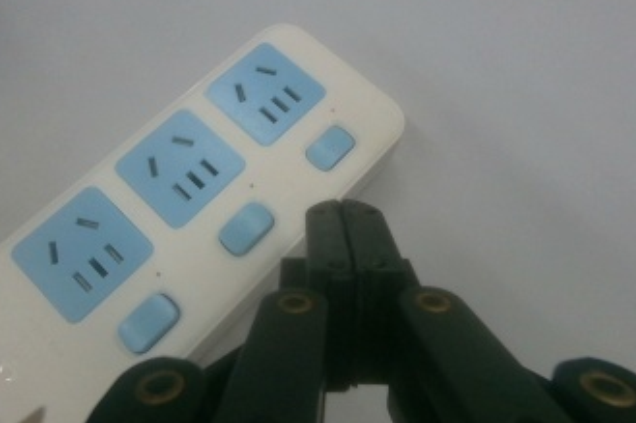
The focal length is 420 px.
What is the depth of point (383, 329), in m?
0.082
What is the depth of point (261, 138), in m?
0.152
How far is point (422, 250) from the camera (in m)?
0.172
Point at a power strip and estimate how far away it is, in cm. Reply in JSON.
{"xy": [120, 281], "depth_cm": 13.3}
